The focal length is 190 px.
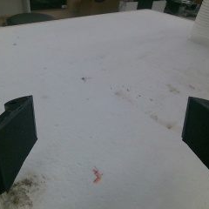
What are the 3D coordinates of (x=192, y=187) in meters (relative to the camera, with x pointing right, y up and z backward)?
(0.065, -0.062, -0.144)

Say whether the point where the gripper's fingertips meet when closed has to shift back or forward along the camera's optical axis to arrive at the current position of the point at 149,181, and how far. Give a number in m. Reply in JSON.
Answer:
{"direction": "forward", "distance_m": 0.029}

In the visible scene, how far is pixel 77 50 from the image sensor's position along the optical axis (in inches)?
12.56

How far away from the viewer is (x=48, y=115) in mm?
185

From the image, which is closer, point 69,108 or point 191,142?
point 191,142

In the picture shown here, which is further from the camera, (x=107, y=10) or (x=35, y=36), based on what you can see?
(x=107, y=10)

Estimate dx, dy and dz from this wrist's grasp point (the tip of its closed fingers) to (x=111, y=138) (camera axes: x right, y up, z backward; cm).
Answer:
(0.4, -2.4, -5.8)

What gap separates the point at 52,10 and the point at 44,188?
256.9cm

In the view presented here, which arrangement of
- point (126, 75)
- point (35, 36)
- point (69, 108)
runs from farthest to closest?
point (35, 36)
point (126, 75)
point (69, 108)

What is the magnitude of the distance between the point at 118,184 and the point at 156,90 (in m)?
0.143

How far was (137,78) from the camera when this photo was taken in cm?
26.3

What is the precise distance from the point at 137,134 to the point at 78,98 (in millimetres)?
77

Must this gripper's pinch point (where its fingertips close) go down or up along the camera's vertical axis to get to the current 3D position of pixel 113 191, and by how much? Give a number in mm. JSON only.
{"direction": "down", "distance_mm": 54}

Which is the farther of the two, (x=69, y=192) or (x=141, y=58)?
(x=141, y=58)

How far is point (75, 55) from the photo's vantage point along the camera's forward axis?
0.990ft

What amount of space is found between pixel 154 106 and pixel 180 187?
0.312 ft

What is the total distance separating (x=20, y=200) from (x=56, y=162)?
1.40 inches

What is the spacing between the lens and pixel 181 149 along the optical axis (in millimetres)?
172

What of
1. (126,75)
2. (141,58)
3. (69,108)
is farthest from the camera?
(141,58)

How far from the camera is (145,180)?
0.143 m

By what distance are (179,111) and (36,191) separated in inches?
6.53

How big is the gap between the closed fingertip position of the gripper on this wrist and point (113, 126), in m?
0.072

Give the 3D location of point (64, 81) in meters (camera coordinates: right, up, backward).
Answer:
(-0.051, 0.029, -0.236)

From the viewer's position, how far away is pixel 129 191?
13.5 cm

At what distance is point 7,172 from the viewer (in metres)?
0.067

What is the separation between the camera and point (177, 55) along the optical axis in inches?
13.73

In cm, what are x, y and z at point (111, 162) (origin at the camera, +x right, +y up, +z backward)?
(0.6, -4.6, -15.2)
